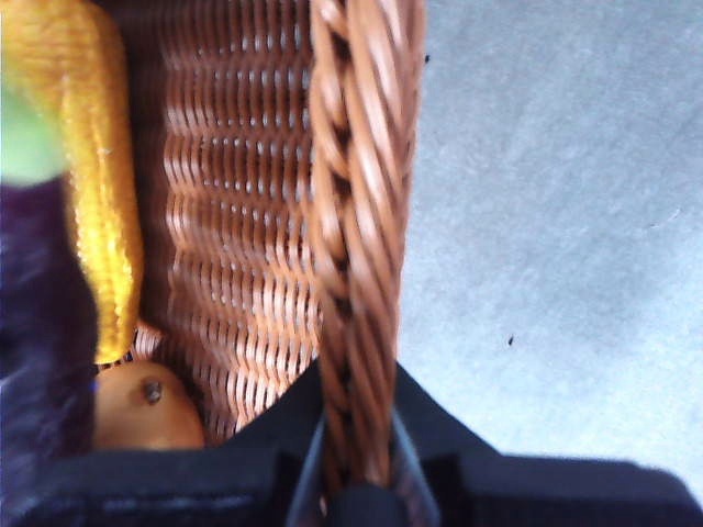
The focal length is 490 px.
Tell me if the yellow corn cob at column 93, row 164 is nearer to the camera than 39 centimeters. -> yes
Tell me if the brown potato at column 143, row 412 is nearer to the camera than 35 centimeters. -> yes
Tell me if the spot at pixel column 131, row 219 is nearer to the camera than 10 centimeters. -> no
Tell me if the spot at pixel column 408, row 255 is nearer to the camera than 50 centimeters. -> yes
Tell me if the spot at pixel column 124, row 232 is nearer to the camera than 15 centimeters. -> no
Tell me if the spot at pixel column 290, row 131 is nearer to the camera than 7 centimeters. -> no
